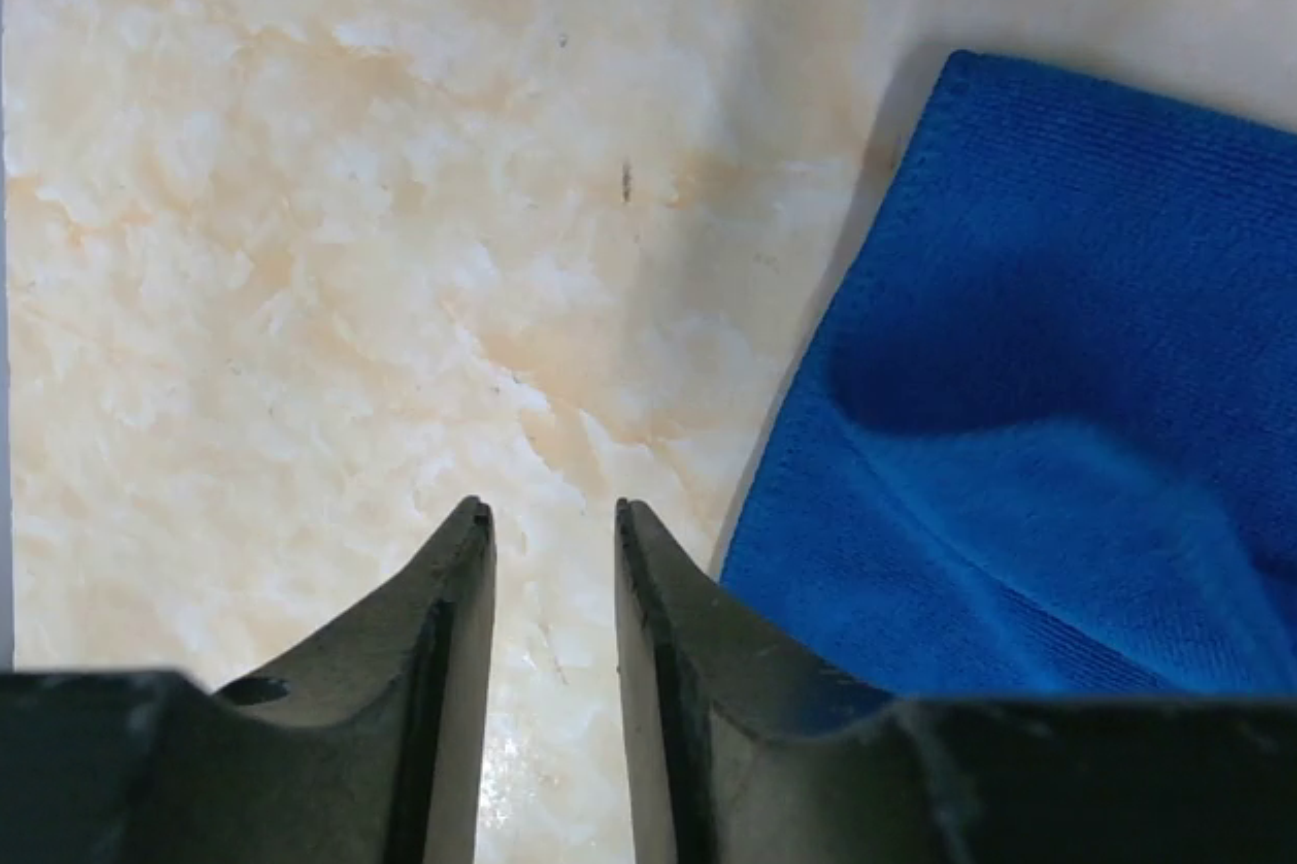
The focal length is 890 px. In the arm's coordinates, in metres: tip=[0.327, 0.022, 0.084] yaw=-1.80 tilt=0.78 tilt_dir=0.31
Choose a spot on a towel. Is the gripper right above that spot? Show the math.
Towel: pixel (1081, 500)
Where the gripper would land: (684, 434)
Gap right in the image ~ 0.081 m
Gap up in the image ~ -0.002 m
Image right, in the arm's axes = (cos(yaw), sin(yaw)) = (cos(-1.80), sin(-1.80)) = (-0.227, -0.974)
Image up, in the arm's axes = (-sin(yaw), cos(yaw)) = (0.974, -0.227)
Move = gap right * image right + gap up * image up = 0.081 * (-0.227, -0.974) + (-0.002) * (0.974, -0.227) = (-0.020, -0.078) m
New position = tip + move = (0.327, 0.022) + (-0.020, -0.078) = (0.307, -0.056) m
Length of the move = sqrt((-0.020)**2 + (-0.078)**2) = 0.081 m
Lined up (within 0.02 m)? 0.081 >= 0.02, so no
